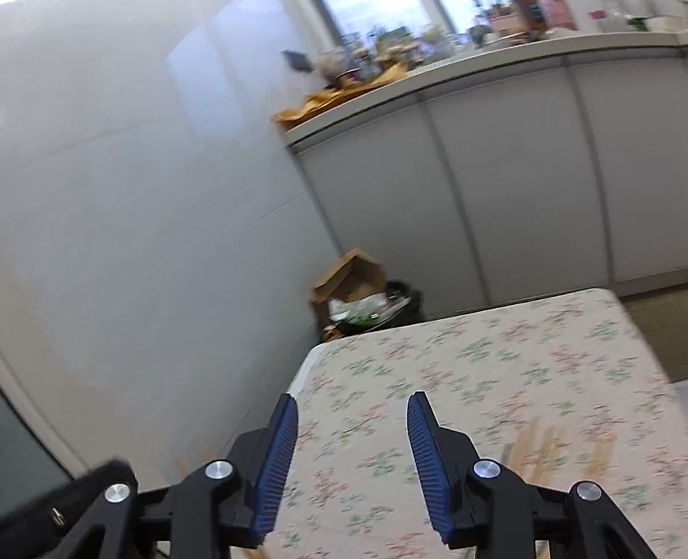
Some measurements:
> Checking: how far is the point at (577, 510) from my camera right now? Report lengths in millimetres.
Approximately 51 millimeters.
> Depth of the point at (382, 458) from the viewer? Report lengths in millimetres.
Approximately 393 millimeters.
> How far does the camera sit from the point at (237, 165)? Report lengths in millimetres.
Approximately 784 millimeters.
